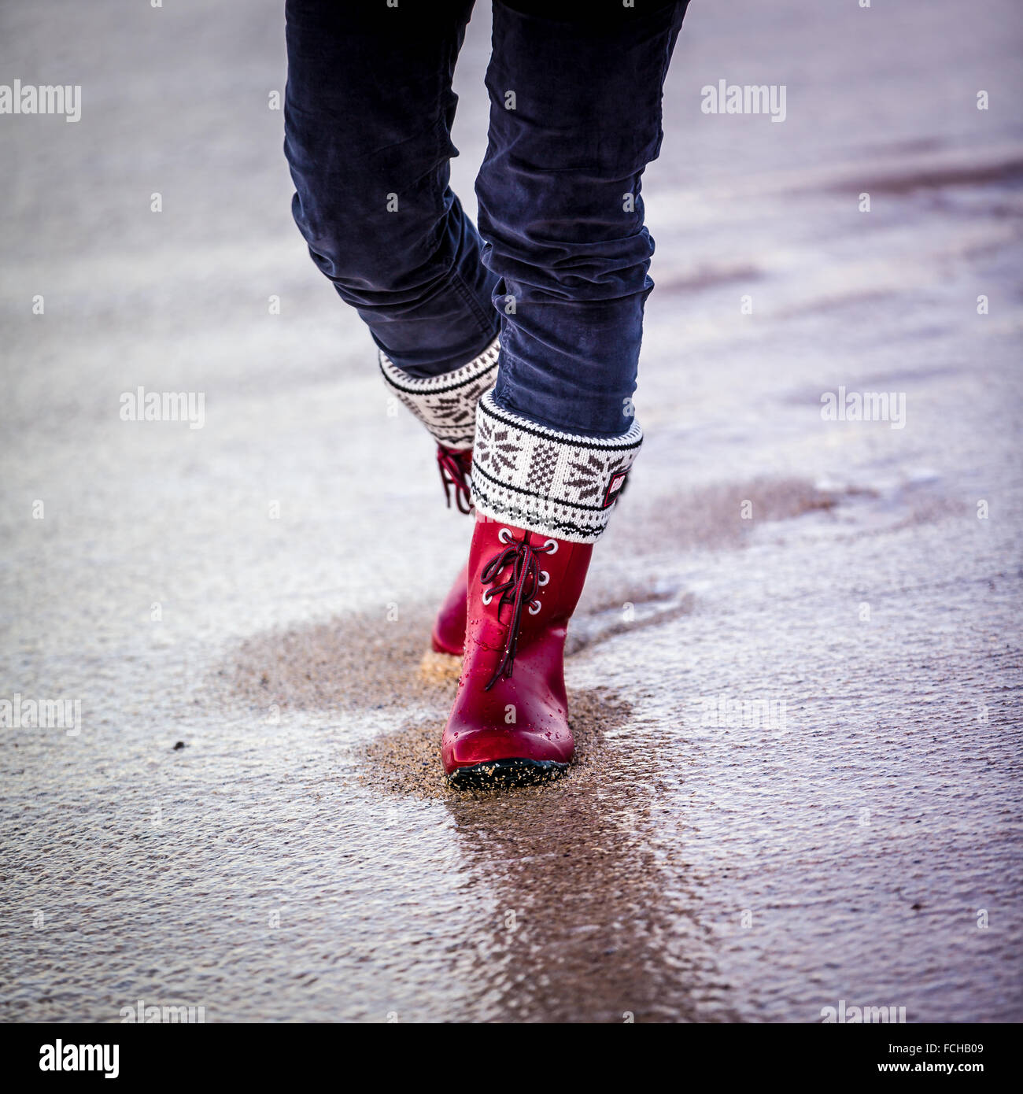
distance camera the dark boot lace at x=515, y=589
Give it in meters. Number only.
1.39

Which sits further from the lens, the knitted sock cuff at x=548, y=474 or the spot at x=956, y=583?
spot at x=956, y=583

So how far away from us is the spot at x=850, y=774 in this picture? Give it in meters. Number only.
1.32

what depth is the black boot sole at
Give it in meters. Number only.
1.35

What's the distance between the knitted sock cuff at x=548, y=474 and the dark boot lace at x=515, y=589? Give it in meters. Number only.
0.10

Compute the depth of the red rubber boot at x=513, y=658 in camera coordinates. Give it in meters. Number only.
1.39

